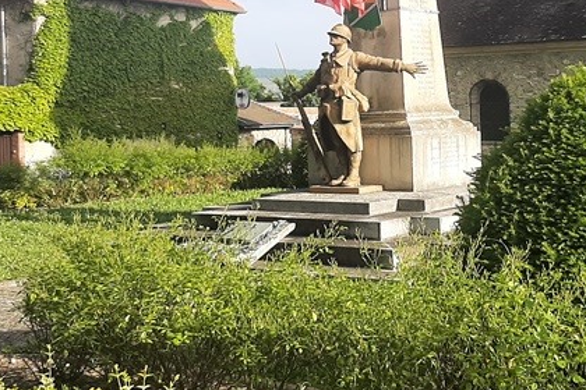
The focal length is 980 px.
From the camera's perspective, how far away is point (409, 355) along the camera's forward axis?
4.19m

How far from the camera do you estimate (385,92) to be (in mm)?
9806

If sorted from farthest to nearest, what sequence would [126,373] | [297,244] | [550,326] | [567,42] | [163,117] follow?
[163,117] → [567,42] → [297,244] → [126,373] → [550,326]

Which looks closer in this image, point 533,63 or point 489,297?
point 489,297

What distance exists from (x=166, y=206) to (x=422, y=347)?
12.5m

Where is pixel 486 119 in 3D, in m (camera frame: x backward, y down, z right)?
(-20.56, -1.62, 4.12)

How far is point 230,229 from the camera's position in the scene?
24.5ft

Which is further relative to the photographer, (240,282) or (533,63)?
(533,63)

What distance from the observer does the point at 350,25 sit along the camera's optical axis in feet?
32.7

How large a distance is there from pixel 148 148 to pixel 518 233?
15.1 meters

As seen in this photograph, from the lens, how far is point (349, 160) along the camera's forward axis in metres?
9.76

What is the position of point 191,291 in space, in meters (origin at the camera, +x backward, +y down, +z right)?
(-5.10, 0.49, -0.51)

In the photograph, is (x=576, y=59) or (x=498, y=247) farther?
(x=576, y=59)

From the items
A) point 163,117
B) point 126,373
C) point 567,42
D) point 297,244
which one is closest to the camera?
point 126,373

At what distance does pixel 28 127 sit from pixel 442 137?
12953 millimetres

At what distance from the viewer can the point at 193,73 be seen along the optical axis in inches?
975

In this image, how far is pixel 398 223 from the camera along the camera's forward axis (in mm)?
8917

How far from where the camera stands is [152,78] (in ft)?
77.6

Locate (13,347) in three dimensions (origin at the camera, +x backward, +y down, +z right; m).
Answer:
(-6.06, 0.89, -1.64)

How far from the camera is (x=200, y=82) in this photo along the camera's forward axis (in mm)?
24893

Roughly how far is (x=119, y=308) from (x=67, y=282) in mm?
532

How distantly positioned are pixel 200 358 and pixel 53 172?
14.1 m

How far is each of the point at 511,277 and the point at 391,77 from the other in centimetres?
567
